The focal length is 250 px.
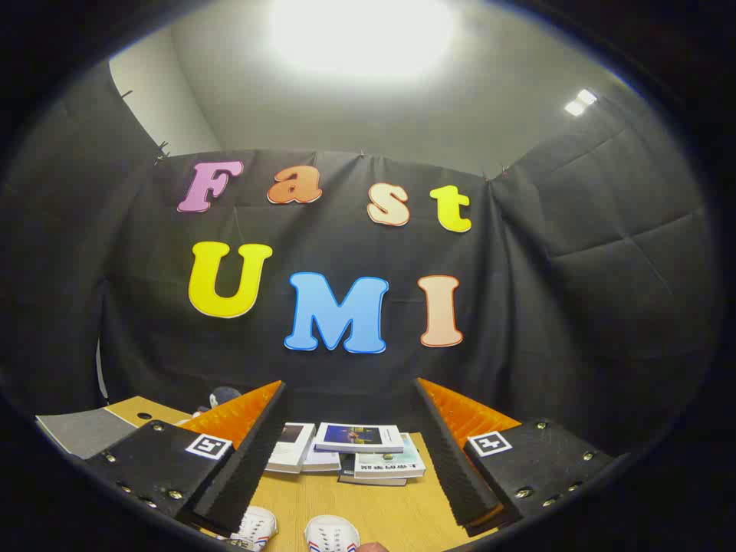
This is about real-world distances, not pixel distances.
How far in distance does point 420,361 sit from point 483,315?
0.357 m

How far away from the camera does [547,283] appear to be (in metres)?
0.890

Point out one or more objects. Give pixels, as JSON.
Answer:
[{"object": "tabletop", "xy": [389, 514]}, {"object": "grey panel", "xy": [82, 431]}]

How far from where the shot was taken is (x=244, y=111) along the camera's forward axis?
1614mm

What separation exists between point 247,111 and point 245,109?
0.113ft

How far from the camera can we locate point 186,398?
659 millimetres

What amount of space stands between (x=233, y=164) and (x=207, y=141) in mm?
1353

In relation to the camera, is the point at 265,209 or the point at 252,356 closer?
the point at 252,356

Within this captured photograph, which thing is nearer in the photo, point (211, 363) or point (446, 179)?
point (211, 363)

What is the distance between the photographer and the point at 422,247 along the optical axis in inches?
42.34

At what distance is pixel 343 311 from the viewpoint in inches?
36.21

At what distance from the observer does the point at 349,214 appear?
41.36 inches

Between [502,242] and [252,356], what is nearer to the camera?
[252,356]

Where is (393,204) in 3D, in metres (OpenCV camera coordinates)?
(0.121, -0.378, 1.112)

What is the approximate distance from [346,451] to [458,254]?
3.217ft

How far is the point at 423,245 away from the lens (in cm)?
107.8

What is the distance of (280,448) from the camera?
0.429 meters

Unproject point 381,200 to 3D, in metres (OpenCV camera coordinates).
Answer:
(0.065, -0.396, 1.104)
